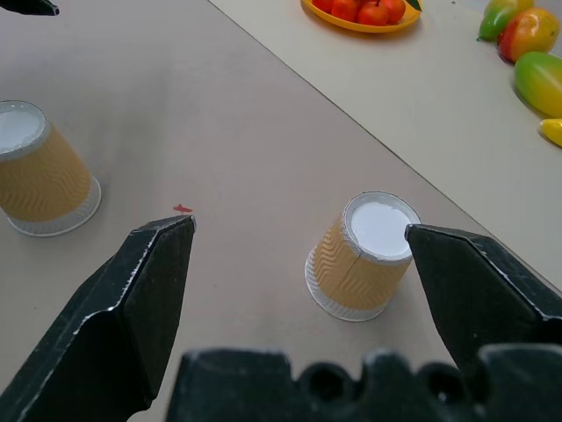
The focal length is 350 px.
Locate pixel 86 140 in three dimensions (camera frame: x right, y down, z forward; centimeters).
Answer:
(-18.0, -6.5, 32.8)

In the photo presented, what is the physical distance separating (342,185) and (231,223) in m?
0.115

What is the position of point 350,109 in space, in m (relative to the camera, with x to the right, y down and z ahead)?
(0.088, -0.117, 0.408)

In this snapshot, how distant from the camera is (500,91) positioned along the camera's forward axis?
0.464 m

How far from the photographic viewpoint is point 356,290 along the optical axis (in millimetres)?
234

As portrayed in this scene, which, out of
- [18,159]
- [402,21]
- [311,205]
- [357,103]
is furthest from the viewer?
[402,21]

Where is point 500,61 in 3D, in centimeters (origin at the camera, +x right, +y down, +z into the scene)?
(33.6, -22.1, 51.4)

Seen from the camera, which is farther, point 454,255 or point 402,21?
point 402,21

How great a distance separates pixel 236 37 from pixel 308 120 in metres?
0.180

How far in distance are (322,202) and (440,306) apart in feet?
0.789

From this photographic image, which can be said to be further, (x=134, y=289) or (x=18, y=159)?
(x=18, y=159)

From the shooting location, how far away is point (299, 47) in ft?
1.558

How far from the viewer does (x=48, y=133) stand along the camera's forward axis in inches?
9.00

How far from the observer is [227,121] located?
1.213 feet

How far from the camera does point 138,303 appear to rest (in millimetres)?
62

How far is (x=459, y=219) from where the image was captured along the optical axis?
0.330 meters

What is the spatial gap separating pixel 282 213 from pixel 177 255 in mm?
228

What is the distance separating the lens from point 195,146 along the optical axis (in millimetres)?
344

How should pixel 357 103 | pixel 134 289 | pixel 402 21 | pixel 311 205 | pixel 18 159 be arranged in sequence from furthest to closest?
pixel 402 21
pixel 357 103
pixel 311 205
pixel 18 159
pixel 134 289

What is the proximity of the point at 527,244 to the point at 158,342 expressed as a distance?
36.2 cm

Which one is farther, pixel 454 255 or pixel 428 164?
pixel 428 164

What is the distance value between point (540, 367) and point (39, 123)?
278 millimetres

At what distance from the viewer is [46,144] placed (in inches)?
8.99
